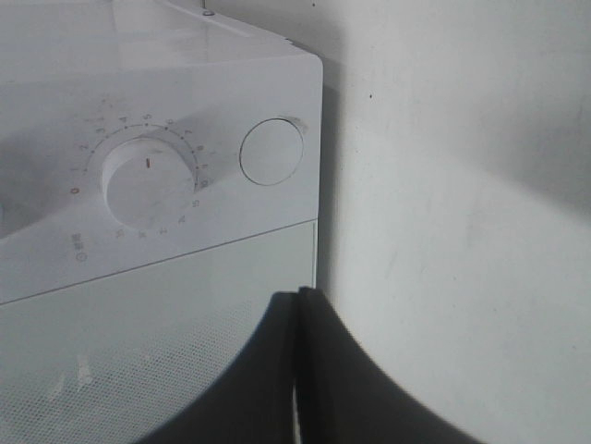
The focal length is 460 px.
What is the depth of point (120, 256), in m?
0.220
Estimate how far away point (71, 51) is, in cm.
21.6
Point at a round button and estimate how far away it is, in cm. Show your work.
Pixel: (271, 152)
Edge pixels: (256, 183), (287, 121)
Size in pixels = √((287 − 256)² + (183 − 121)²) = 69 px
Actual size ≈ 3.5 cm
Depth = focal length × actual size / size in pixels = 460 × 3.5 / 69 = 23.3 cm
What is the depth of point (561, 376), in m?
0.160
